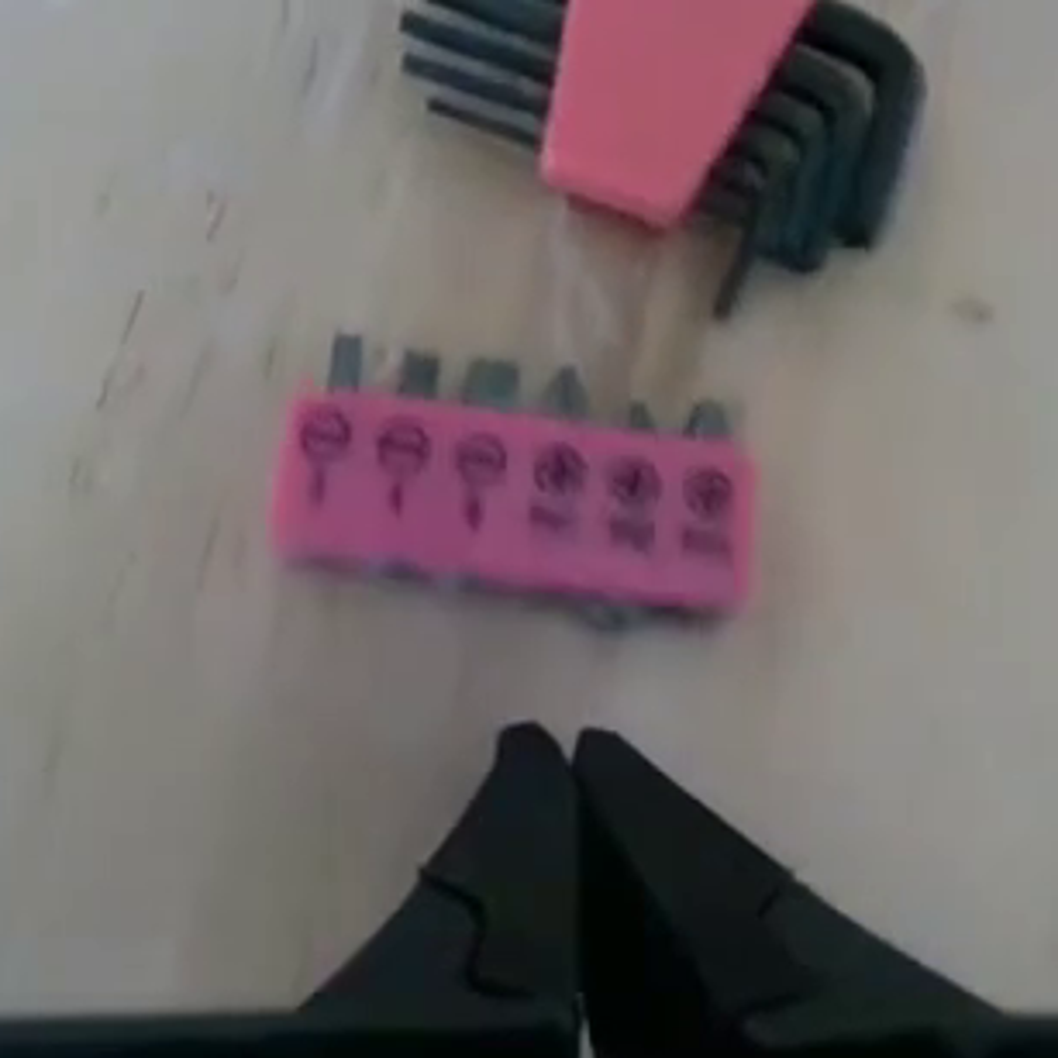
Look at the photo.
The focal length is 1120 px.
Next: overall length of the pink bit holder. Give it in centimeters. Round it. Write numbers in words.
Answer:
five centimetres
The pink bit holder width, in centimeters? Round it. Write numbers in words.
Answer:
two centimetres
